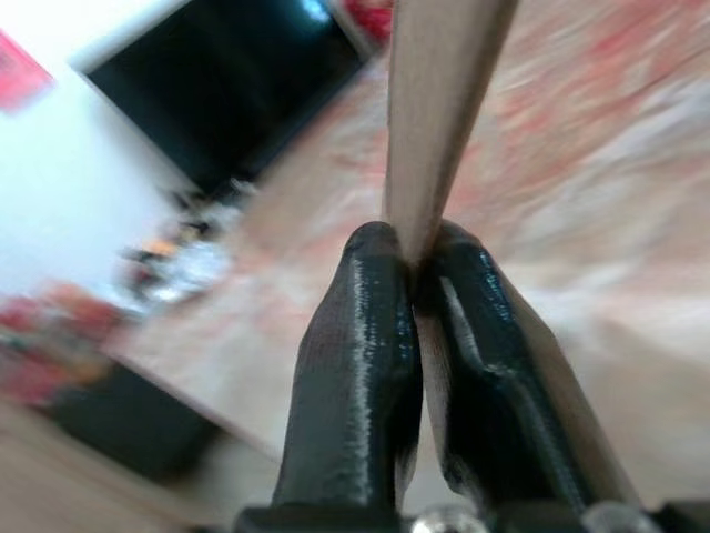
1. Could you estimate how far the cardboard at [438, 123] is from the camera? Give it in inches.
2.4
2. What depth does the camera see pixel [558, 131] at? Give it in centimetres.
26.5
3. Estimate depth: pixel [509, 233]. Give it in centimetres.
22.8
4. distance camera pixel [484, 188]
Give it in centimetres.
27.7
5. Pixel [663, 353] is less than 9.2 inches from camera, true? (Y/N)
Y.
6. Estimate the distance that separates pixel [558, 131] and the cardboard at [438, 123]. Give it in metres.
0.241
